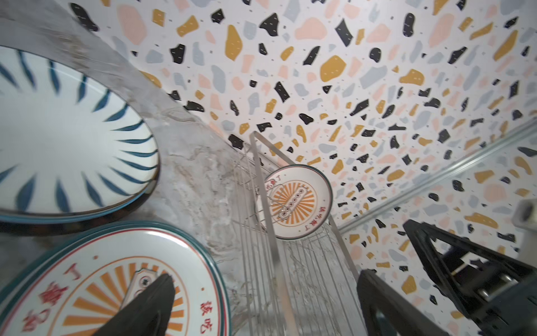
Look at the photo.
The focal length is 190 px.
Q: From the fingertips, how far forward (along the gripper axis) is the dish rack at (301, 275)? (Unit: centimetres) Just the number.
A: 25.4
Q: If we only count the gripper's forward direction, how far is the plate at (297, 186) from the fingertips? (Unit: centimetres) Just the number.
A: 33.1
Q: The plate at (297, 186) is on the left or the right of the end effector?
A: right
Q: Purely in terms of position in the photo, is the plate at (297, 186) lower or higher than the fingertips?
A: higher
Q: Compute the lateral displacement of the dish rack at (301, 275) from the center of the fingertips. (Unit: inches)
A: 3.7 to the right
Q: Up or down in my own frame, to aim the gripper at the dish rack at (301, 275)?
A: down
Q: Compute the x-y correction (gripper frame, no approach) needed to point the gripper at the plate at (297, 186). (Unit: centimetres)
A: 8.1 to the right and 13.2 down
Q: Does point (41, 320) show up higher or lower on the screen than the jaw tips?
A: lower
